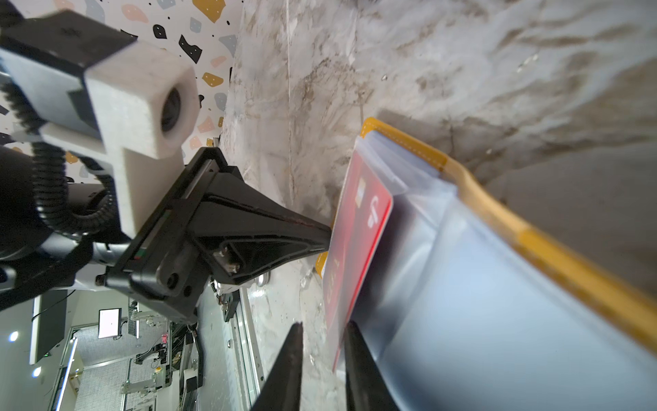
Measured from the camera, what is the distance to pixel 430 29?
104mm

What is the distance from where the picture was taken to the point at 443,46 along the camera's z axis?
0.324 ft

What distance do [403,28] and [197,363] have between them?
745 mm

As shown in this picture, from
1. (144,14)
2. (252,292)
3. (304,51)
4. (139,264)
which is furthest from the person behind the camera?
(144,14)

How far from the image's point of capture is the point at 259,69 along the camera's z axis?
0.30 m

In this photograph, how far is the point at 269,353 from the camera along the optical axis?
23.6cm

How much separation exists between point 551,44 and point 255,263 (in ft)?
0.57

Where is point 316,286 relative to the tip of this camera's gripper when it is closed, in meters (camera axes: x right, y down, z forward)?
(-0.004, 0.007, 0.076)

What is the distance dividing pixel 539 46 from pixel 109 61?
0.14 metres

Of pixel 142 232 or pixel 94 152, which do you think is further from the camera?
pixel 142 232

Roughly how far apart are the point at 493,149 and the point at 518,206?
0.02 m

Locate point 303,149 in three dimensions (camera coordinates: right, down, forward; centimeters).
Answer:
(-1.8, -4.2, 19.8)

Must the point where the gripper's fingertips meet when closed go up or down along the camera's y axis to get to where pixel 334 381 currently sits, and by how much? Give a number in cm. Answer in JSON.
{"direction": "down", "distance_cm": 5.7}

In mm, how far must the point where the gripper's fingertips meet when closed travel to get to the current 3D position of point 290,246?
65

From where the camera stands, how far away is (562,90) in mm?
68

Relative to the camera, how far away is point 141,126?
8.0 centimetres

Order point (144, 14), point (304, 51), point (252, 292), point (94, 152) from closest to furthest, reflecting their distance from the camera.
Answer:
point (94, 152), point (304, 51), point (252, 292), point (144, 14)

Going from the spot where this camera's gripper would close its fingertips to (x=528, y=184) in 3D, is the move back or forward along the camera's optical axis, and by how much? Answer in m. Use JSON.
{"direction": "back", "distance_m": 0.022}

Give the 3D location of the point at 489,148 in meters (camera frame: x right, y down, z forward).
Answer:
(0.059, -0.018, 0.082)

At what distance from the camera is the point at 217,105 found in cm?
54.2

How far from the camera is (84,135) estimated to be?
86 mm

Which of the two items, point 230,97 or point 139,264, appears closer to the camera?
point 139,264

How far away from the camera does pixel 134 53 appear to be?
0.08m

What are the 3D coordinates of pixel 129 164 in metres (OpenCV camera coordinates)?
(-0.080, -0.015, 0.094)

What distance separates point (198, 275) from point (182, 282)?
2.2 centimetres

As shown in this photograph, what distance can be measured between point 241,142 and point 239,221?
262mm
